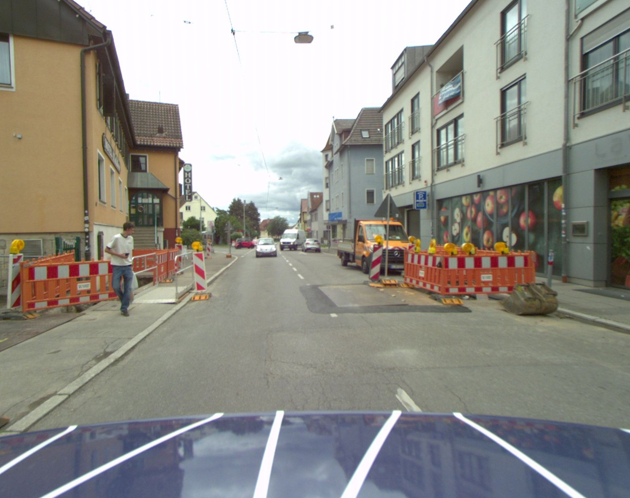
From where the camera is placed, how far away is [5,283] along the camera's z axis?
8.18 meters

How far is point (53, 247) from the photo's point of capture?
304 inches

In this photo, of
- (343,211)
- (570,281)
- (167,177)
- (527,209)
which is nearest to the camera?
(570,281)

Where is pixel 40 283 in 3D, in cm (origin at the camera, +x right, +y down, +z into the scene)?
(-543, 68, 630)

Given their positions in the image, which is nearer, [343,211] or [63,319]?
[63,319]

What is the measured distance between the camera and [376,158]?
3532 cm

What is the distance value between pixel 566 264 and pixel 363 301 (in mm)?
6162

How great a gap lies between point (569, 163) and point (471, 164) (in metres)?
5.15

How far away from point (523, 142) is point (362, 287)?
728 cm

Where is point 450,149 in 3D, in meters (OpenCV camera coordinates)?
(6.28, -4.73, 16.93)

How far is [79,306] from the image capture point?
22.7 ft

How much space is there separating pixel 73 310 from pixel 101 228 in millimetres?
4134

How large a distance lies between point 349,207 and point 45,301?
30236 mm

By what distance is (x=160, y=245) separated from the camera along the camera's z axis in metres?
19.6

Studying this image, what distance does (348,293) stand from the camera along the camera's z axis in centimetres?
992

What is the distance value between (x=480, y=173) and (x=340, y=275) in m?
7.04

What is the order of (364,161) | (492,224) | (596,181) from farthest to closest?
(364,161)
(492,224)
(596,181)

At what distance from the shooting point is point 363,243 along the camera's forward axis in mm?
14867

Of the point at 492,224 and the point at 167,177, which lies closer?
the point at 492,224

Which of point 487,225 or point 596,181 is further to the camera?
point 487,225

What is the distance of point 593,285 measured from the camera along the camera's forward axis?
9907mm

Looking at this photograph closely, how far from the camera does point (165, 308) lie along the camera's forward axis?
7908 mm

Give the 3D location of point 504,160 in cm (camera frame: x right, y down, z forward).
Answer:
(674, -323, 1318)
